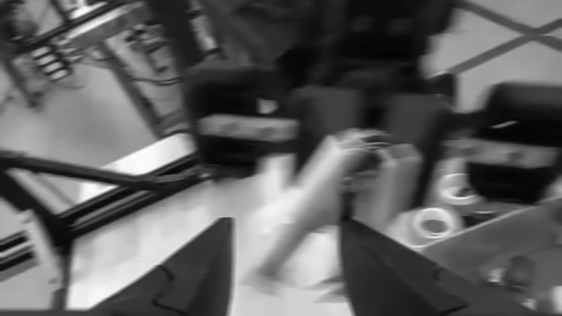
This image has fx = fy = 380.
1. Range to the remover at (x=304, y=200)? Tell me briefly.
10.5 centimetres from the camera.
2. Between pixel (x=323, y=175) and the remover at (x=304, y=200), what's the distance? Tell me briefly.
Approximately 0.9 centimetres.
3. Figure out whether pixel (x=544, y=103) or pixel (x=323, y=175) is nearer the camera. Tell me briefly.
pixel (x=323, y=175)
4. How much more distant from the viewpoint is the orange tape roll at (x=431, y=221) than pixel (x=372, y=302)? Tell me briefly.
41.1 centimetres.
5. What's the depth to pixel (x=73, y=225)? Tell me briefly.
Close to 71.6 centimetres.
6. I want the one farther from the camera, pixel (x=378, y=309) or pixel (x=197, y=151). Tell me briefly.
Looks like pixel (x=197, y=151).
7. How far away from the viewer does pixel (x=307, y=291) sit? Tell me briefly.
Around 51.1 centimetres.
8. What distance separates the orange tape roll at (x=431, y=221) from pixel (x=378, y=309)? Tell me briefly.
Straight line: 45.1 centimetres.
